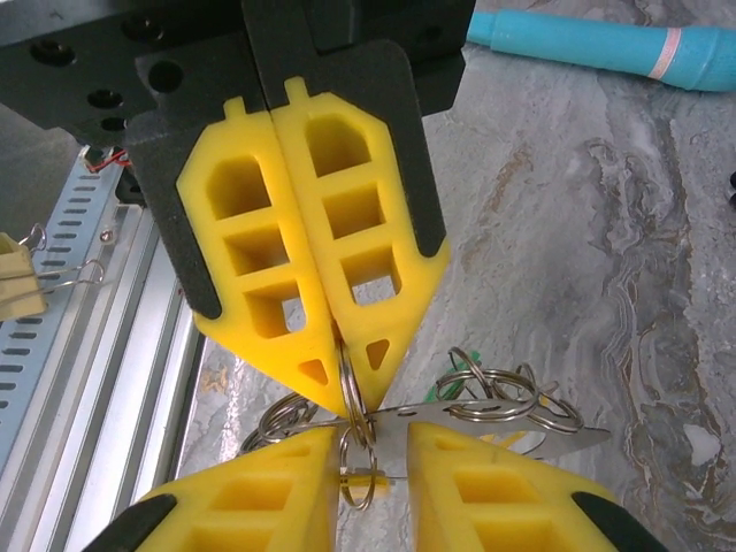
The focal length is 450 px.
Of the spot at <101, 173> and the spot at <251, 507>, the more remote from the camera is the spot at <101, 173>.
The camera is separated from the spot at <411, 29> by 10.3 centimetres.
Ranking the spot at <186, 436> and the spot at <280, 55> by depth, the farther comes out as the spot at <186, 436>.
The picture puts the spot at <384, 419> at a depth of 10.0 centimetres.
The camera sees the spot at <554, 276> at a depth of 29.6 centimetres.
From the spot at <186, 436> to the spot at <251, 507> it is 21.2 centimetres.
